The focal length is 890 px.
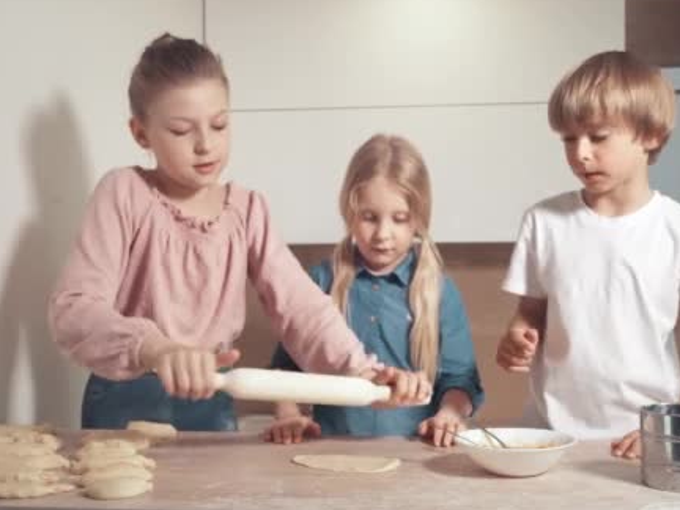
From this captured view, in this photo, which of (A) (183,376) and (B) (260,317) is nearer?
(A) (183,376)

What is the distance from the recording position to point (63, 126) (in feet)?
4.47

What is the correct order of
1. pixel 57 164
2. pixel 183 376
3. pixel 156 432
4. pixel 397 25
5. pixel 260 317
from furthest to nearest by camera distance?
pixel 260 317
pixel 397 25
pixel 57 164
pixel 156 432
pixel 183 376

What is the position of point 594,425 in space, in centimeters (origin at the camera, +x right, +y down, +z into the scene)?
(35, 24, 123)

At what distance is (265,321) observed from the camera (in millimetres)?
2305

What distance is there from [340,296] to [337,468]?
1.68 ft

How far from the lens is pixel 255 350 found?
2.31 m

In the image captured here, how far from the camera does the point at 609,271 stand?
121 cm

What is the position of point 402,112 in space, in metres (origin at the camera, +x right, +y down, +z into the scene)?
(0.13, -0.29, 1.83)

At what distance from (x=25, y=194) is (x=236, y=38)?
0.72 meters

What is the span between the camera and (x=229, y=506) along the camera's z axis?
30.6 inches

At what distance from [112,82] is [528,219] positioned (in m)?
0.72

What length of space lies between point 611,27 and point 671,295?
73 centimetres

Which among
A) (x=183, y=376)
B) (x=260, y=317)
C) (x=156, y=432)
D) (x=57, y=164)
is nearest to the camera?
(x=183, y=376)

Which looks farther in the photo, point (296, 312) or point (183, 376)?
point (296, 312)

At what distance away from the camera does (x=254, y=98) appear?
6.14 ft

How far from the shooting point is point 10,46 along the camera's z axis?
4.00ft

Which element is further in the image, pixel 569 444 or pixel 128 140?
pixel 128 140

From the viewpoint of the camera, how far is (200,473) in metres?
0.91

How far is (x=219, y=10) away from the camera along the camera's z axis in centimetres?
185

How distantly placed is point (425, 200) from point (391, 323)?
200 mm

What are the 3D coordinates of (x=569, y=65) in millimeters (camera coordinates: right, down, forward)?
(451, -373, 1744)

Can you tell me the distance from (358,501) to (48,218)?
0.76 m
